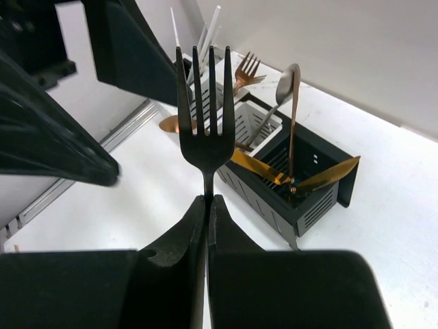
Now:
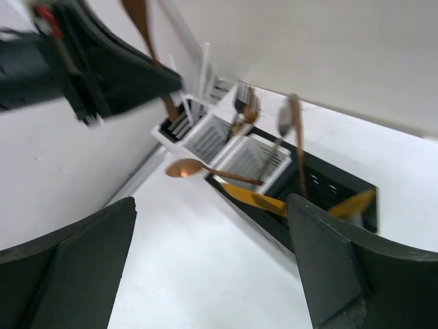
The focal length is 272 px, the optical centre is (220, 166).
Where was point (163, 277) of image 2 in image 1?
[142, 231]
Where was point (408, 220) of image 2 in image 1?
[376, 197]
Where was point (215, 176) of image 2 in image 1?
hidden
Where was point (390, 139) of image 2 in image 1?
[371, 124]
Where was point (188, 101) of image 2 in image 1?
[184, 60]
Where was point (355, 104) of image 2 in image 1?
[344, 87]
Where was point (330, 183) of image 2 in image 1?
[316, 153]
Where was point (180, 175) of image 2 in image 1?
[174, 131]
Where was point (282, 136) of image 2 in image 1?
[279, 104]
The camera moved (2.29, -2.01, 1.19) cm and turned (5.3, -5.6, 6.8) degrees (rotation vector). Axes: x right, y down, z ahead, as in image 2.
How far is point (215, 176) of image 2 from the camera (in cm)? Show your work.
In image 1: hidden, so can't triangulate
Depth: about 37.4 cm
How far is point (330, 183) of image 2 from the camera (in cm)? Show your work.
In image 1: (316, 153)
Lens distortion: small
Corrected for the turn = (316, 153) rotated by (-5.3, 5.6, -6.8) degrees = (346, 165)
Parallax in y = 165 - 183 = -18 px
Pixels from centre = 165 - 166 = -1 px
Depth = (focal length * move down - pixels from centre * move ahead) / parallax = (272 * (-2.01) - (-1) * 1.19) / (-18) = (-546.72 - (-1.19)) / (-18) = -545.53 / (-18) = 30.3 cm
